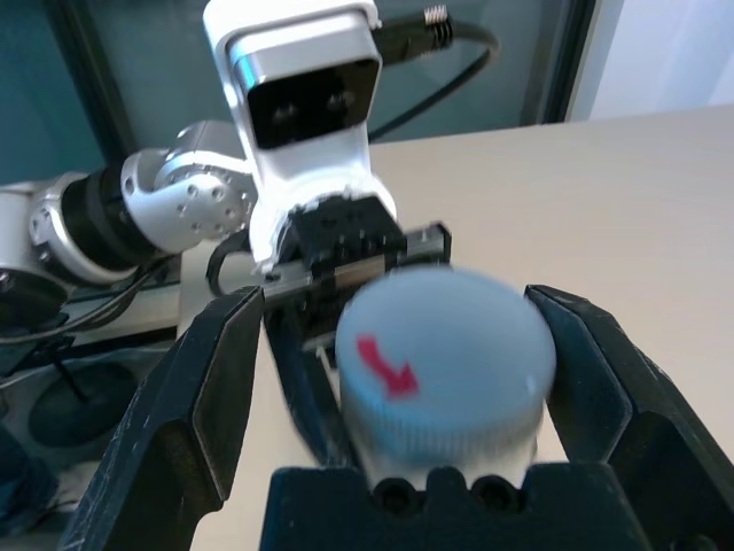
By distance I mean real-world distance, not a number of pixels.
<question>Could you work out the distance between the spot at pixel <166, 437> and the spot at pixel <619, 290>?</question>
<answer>Around 486 millimeters.</answer>
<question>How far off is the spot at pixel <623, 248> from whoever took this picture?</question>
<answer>Around 520 millimeters.</answer>
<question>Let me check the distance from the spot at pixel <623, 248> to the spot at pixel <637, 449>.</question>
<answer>Around 517 millimeters.</answer>
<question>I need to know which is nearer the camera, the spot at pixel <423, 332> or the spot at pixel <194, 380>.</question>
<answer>The spot at pixel <194, 380>.</answer>
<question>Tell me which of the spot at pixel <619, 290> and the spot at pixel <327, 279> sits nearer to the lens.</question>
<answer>The spot at pixel <327, 279>.</answer>
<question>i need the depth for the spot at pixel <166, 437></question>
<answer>Around 81 millimeters.</answer>
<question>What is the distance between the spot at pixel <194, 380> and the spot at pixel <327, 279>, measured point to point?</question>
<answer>Around 81 millimeters.</answer>
